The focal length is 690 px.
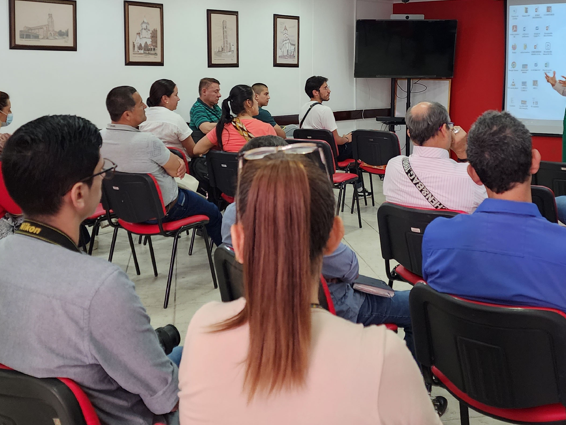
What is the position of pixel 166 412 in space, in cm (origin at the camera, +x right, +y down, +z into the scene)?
(-25, 43, 152)

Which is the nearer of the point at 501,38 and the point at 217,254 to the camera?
the point at 217,254

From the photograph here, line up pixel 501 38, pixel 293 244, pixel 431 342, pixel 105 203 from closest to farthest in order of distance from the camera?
pixel 293 244
pixel 431 342
pixel 105 203
pixel 501 38

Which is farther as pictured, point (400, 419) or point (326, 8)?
point (326, 8)

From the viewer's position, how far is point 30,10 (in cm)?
656

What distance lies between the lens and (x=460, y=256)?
1.85 metres

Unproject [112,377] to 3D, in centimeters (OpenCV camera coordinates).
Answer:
(-35, 35, 148)

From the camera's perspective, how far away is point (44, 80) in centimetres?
672

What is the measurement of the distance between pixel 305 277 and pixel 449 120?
2.60 m

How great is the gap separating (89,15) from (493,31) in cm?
531

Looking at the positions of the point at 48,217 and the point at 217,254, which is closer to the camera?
the point at 48,217

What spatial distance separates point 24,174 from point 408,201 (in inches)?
77.1

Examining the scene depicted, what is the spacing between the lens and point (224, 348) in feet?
3.47

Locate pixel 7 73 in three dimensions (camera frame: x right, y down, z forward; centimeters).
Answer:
(-246, -125, 645)

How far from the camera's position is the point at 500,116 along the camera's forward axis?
2.14 metres

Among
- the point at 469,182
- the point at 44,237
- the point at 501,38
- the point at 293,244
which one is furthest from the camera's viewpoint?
the point at 501,38

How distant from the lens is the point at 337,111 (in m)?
9.69

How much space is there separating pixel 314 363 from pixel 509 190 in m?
1.24

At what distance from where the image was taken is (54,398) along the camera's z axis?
1.34 metres

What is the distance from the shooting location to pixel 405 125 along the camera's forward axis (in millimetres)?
10188

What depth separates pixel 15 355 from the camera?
150 cm

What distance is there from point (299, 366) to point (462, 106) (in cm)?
929

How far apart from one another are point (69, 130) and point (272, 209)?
850 millimetres
